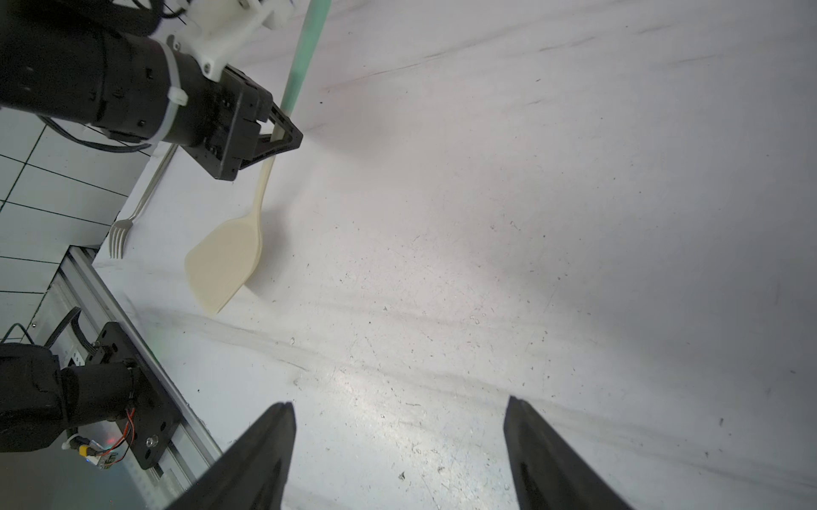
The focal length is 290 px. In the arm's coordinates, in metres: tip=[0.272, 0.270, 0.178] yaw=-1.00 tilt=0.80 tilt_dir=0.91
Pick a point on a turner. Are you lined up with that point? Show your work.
Turner: at (222, 261)
Spot straight below the gripper: (460, 372)
Gap right in the picture ~ -0.245 m
Gap up in the picture ~ 0.100 m
Picture right, in the arm's axes = (cos(yaw), sin(yaw)) = (cos(-1.00), sin(-1.00)) = (0.540, -0.841)
Picture up, in the arm's axes = (-sin(yaw), cos(yaw)) = (0.841, 0.540)
Move = gap right * picture right + gap up * picture up = -0.245 * (0.540, -0.841) + 0.100 * (0.841, 0.540) = (-0.048, 0.260) m
Target = tip + move = (0.272, 0.270) + (-0.048, 0.260) = (0.224, 0.530) m
Length of the move = sqrt((-0.048)**2 + 0.260**2) = 0.264 m
Lined up (within 0.02 m)? 0.264 >= 0.02, so no
